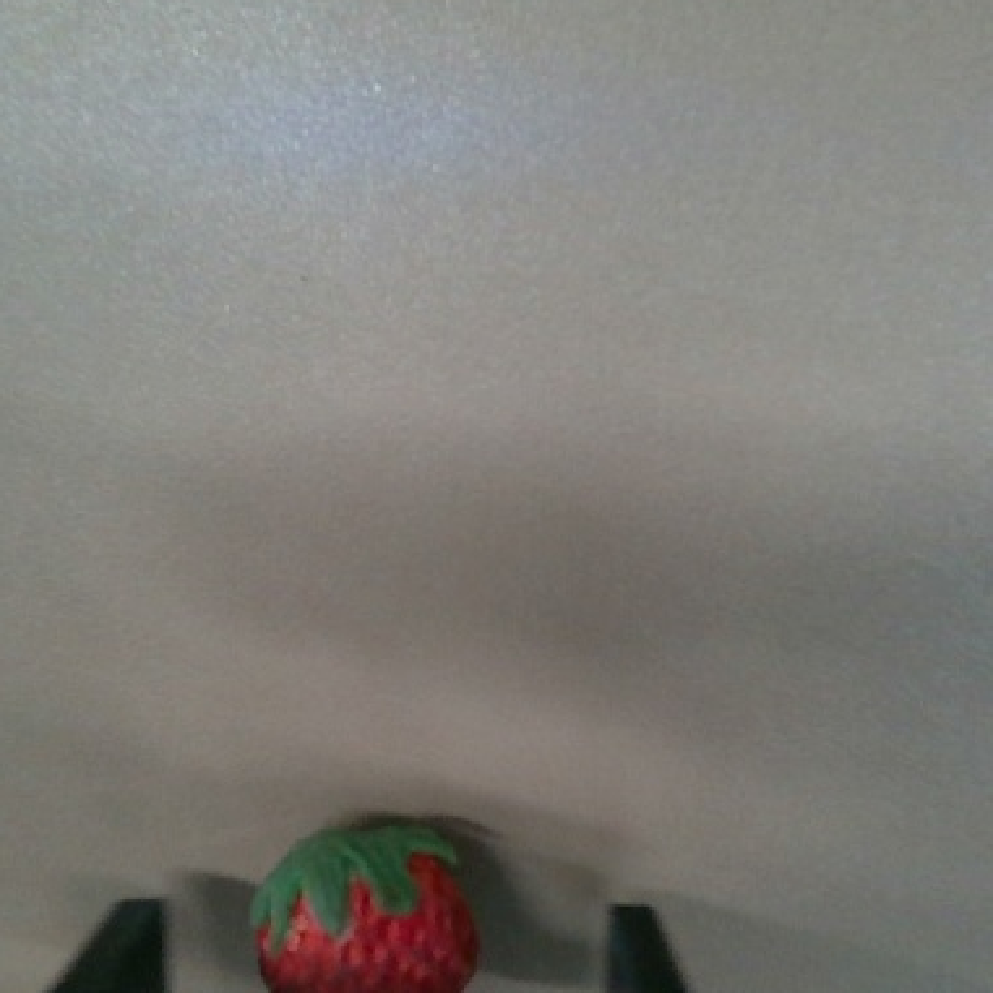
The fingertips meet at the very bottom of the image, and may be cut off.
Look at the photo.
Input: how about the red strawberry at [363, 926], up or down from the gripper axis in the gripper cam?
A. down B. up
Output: B.
